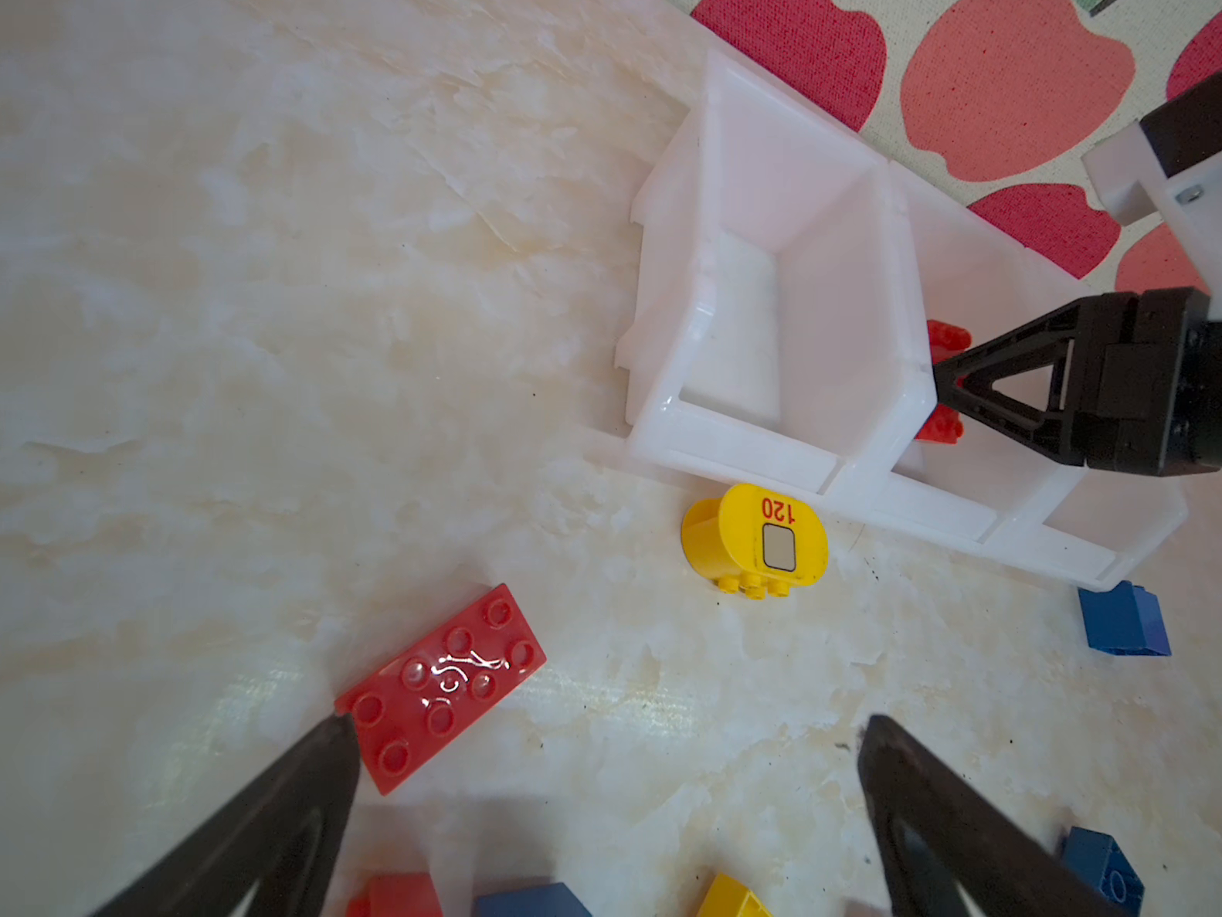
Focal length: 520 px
Figure out whether the blue cube brick @ [1125, 619] or the rounded yellow lego @ [754, 538] is nearer the camera. Answer: the rounded yellow lego
How wide does the hand have to open to take the rounded yellow lego @ [754, 538] (cm)? Answer: 4.6 centimetres
how long is the rounded yellow lego @ [754, 538]
(Unit: cm) Answer: 7.0 centimetres
